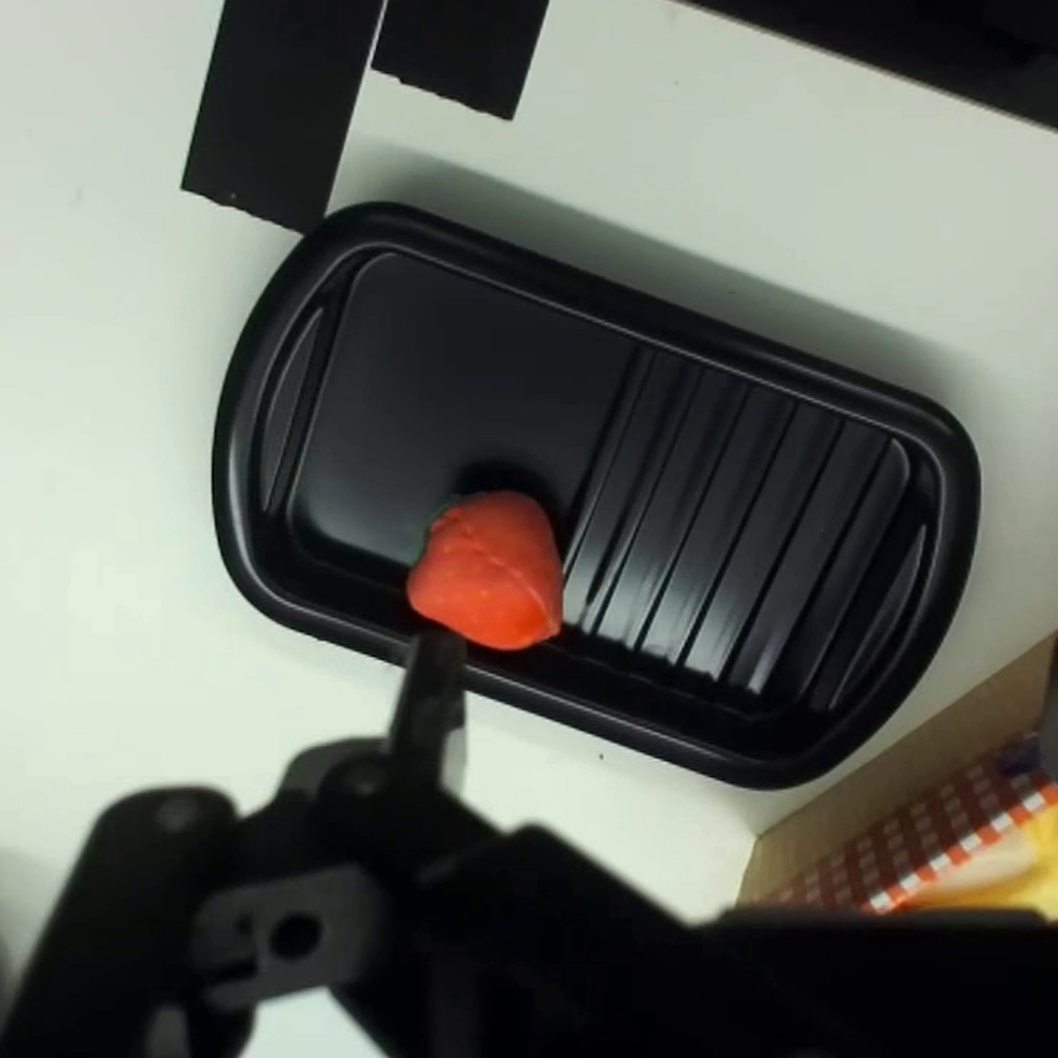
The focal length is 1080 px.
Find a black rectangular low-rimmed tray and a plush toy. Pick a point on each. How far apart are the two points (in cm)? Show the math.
Black rectangular low-rimmed tray: pixel (450, 373), depth ≈ 38.1 cm
Plush toy: pixel (490, 572), depth ≈ 35.1 cm
Offset in the image plane ≈ 7.1 cm
Depth offset = 38.1 − 35.1 = 3.0 cm
Straight-line distance = √(offset in the image plane² + depth offset²) = √(7.1² + 3.0²) = 7.7 cm
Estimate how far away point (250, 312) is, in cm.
38.3
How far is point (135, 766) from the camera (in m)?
0.45
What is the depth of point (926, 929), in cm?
9.4
